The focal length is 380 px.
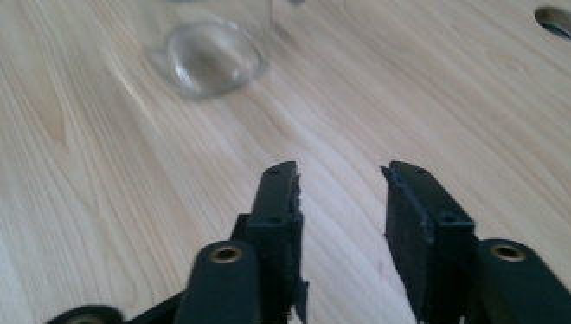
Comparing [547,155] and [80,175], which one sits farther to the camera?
[547,155]

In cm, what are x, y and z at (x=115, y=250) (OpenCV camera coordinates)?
(-8.1, 4.2, 18.4)

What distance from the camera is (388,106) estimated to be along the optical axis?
251 millimetres

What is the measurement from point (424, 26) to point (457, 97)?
0.08 meters

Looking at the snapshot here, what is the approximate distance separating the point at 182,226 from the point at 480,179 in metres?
0.17

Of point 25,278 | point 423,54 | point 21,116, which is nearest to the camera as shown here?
point 25,278

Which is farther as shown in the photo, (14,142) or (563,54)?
(563,54)

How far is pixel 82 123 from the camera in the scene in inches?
8.91

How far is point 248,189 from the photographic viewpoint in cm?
20.7

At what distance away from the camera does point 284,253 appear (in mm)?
73

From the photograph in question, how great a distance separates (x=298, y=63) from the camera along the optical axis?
26.8cm

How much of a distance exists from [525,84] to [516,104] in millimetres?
28

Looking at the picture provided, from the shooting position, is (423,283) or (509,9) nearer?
(423,283)

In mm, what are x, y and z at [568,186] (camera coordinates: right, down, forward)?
(177, 15, 223)

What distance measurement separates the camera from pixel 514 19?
1.059ft

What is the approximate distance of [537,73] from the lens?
28.3 cm

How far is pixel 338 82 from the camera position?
26.1 cm

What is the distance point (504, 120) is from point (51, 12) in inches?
13.00

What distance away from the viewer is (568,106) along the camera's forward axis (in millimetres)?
264

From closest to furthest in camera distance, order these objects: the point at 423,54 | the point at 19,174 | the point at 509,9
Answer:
the point at 19,174 → the point at 423,54 → the point at 509,9

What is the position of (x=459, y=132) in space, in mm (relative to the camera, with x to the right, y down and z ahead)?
(115, -20, 242)

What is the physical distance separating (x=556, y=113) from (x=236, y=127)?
228 millimetres

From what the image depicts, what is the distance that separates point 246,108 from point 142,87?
6.7 cm
